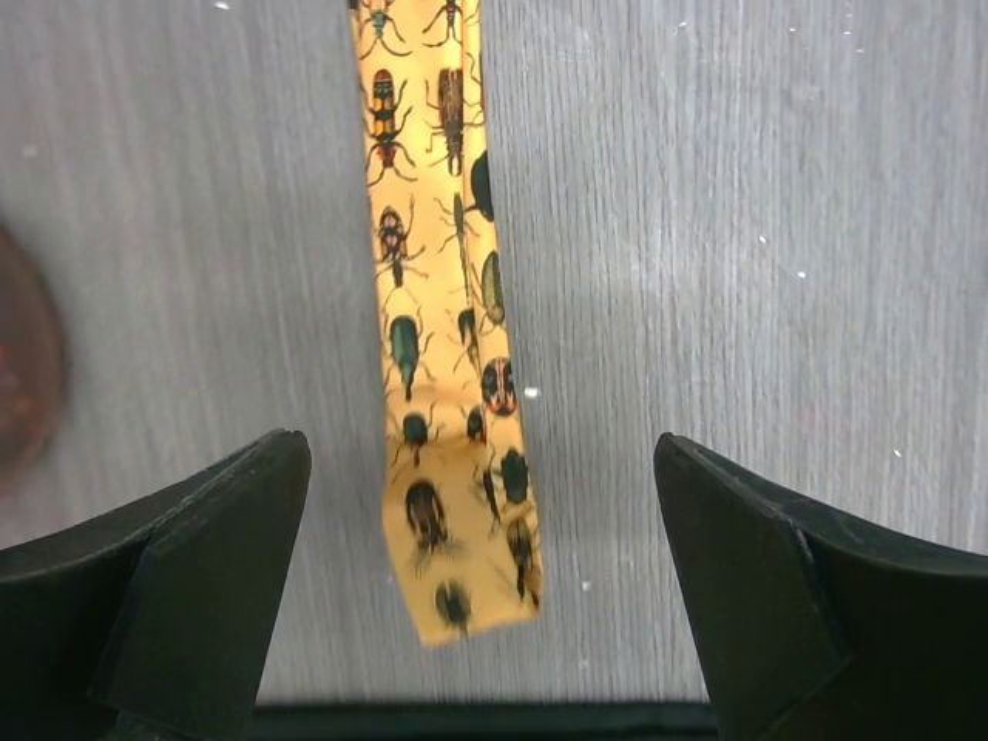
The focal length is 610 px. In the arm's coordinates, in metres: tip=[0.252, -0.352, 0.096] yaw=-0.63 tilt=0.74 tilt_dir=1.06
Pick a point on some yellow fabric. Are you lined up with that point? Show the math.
Yellow fabric: pixel (460, 521)
Going straight down, the gripper lands at: (502, 403)
Offset right in the image ~ -0.011 m
Offset up in the image ~ -0.034 m
Image right, in the arm's axes = (cos(yaw), sin(yaw)) = (cos(-0.63), sin(-0.63)) = (0.808, -0.589)
Image up, in the arm's axes = (-sin(yaw), cos(yaw)) = (0.589, 0.808)
Move = offset right * image right + offset up * image up = -0.011 * (0.808, -0.589) + (-0.034) * (0.589, 0.808) = (-0.029, -0.021) m
Goal = tip + move = (0.252, -0.352) + (-0.029, -0.021) = (0.223, -0.373) m
Distance to move = sqrt((-0.029)**2 + (-0.021)**2) = 0.036 m
Lined up (within 0.02 m)? 0.036 >= 0.02, so no
